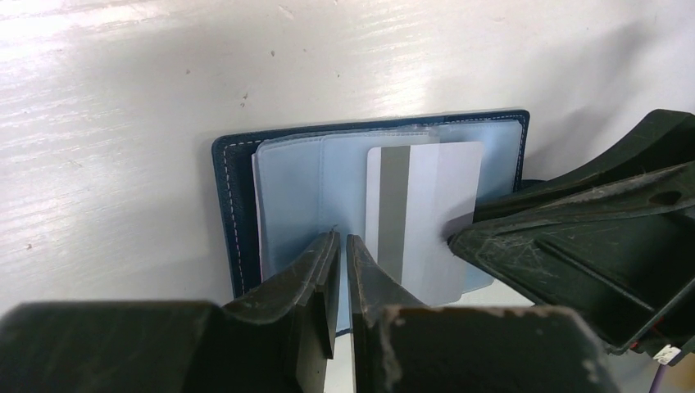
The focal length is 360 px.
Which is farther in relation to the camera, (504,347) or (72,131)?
(72,131)

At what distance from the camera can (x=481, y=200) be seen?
0.186m

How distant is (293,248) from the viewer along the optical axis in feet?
0.470

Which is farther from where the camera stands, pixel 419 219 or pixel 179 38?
pixel 419 219

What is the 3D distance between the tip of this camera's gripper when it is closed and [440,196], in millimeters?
51

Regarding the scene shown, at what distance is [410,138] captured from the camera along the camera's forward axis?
0.493ft

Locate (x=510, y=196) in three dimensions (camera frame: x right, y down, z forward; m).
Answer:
(0.078, -0.002, 0.176)

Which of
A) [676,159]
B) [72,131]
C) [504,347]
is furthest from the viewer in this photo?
[676,159]

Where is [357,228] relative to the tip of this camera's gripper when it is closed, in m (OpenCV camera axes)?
(0.007, -0.004, 0.004)

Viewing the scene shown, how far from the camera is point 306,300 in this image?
8.1 cm

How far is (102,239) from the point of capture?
0.115 meters

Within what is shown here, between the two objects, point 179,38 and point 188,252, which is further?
point 188,252

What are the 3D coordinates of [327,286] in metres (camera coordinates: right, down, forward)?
(-0.008, 0.027, 0.111)

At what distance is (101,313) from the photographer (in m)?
0.033

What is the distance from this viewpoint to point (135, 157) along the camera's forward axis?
111 mm

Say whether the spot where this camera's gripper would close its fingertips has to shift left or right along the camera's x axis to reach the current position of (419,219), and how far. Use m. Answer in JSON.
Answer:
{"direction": "right", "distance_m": 0.035}

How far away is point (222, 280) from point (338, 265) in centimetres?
4.6

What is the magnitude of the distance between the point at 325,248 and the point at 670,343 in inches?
5.79

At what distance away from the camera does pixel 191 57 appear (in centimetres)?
11.0

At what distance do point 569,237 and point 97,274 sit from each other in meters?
0.180

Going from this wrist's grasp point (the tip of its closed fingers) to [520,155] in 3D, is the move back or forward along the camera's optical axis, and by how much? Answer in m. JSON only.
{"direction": "forward", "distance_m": 0.042}

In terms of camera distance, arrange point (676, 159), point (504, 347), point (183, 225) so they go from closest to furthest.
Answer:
point (504, 347)
point (183, 225)
point (676, 159)

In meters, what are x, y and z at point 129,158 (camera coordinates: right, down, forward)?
(-0.070, -0.013, 0.111)

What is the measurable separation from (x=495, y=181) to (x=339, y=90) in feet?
0.328

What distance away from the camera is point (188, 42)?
0.353ft

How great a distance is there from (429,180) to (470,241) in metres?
0.033

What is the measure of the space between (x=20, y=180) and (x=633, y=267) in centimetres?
22.0
